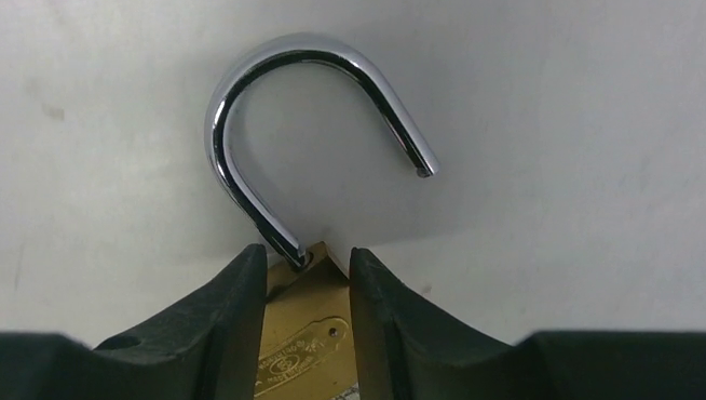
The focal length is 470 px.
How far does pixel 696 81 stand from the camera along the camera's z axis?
0.499 ft

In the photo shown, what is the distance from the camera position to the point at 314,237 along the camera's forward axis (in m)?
0.154

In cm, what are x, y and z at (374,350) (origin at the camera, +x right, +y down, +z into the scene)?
(0.4, 3.0, 9.4)

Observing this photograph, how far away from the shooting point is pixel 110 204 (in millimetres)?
136

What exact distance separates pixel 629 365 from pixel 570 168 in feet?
0.449

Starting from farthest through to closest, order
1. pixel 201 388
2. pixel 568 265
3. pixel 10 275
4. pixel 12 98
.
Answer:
1. pixel 568 265
2. pixel 10 275
3. pixel 12 98
4. pixel 201 388

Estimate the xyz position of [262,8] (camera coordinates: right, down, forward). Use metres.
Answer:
(-0.023, -0.049, 0.118)

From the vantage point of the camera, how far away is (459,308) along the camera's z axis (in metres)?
0.180

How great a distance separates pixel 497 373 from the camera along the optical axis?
41 mm

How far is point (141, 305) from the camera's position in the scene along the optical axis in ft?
0.507

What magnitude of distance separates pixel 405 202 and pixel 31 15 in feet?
0.380

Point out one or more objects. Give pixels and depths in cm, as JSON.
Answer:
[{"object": "brass padlock", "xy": [299, 349], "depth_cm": 15.9}]

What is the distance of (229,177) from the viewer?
5.34 inches

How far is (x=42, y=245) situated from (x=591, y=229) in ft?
0.605

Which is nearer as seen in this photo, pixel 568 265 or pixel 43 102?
pixel 43 102

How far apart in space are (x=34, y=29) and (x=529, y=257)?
169 millimetres

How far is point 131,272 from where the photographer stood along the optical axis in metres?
0.148

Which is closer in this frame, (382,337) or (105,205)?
(382,337)
